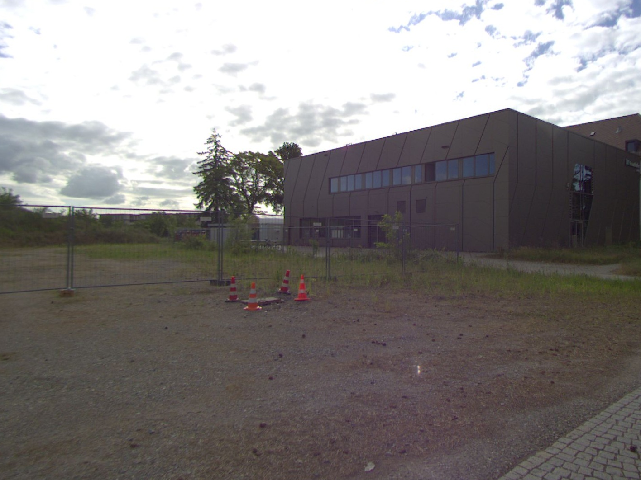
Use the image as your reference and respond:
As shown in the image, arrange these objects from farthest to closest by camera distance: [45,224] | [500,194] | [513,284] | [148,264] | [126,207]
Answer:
[45,224] → [500,194] → [148,264] → [513,284] → [126,207]

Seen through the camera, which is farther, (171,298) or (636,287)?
(636,287)

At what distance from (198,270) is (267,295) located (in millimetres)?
7769

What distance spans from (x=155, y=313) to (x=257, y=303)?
1.92 m

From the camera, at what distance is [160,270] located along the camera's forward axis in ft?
56.6

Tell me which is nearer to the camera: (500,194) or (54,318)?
(54,318)

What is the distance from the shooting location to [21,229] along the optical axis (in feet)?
179

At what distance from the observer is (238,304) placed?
9040mm

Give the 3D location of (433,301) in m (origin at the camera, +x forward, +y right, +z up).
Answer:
(9.76, 2.50, -1.31)

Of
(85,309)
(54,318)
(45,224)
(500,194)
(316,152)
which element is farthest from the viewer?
(45,224)

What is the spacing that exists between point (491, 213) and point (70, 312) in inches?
1127

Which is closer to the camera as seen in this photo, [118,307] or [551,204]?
[118,307]

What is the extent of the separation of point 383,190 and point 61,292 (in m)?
32.5

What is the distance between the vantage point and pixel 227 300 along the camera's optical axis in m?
9.52

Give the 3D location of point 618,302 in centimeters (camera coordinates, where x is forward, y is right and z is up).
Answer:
(968, 676, -138)

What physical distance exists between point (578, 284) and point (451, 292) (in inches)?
145

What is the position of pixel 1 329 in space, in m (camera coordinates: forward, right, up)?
(7.32, -4.82, -1.30)

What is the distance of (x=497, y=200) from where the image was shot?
1224 inches

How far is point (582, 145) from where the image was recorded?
37.2 m

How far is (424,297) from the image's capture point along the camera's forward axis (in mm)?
10223

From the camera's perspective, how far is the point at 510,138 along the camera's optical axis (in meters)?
30.2

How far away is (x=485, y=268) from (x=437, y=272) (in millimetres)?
2505

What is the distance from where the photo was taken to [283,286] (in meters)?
10.5
